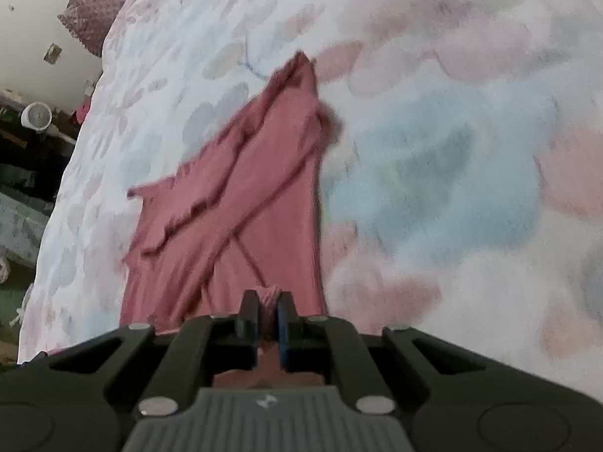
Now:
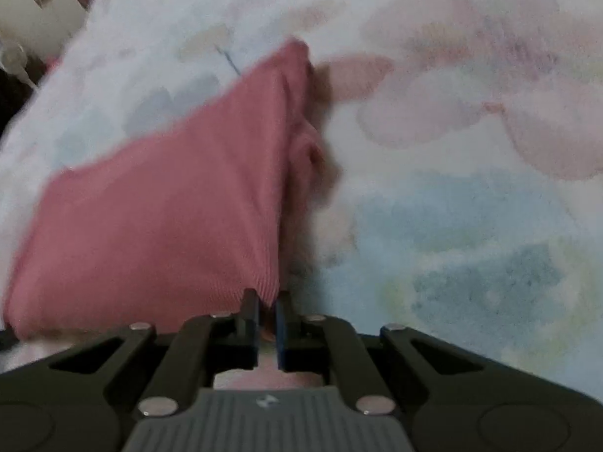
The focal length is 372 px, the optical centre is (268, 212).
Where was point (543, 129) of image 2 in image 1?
[461, 56]
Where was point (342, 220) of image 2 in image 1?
[349, 148]
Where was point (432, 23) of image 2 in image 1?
[383, 5]
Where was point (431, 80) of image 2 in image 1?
[388, 46]
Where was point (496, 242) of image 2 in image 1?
[439, 131]
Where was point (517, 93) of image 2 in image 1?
[443, 38]
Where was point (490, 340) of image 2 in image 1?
[445, 184]
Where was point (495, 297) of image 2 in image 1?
[444, 160]
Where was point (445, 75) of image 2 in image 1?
[396, 41]
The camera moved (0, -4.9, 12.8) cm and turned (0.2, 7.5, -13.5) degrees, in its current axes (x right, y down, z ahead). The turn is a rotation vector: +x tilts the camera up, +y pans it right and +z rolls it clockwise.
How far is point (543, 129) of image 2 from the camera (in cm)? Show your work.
Match in image 1: (461, 56)
Lens distortion: too large to triangulate
Depth ≈ 16.8 cm
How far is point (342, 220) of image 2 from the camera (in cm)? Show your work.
Match in image 1: (349, 148)
Lens distortion: small
Without the rotation = (349, 148) rotated by (-0.2, -7.5, 13.5) degrees = (312, 165)
Shift in y = 165 - 220 = -55 px
Pixels from centre = 165 - 212 = -47 px
Depth = (focal length × move down - pixels from centre × move ahead) / shift = (372 × (-4.9) - (-47) × 12.8) / (-55) = (-1822.8 - (-601.6)) / (-55) = -1221.2 / (-55) = 22.2 cm
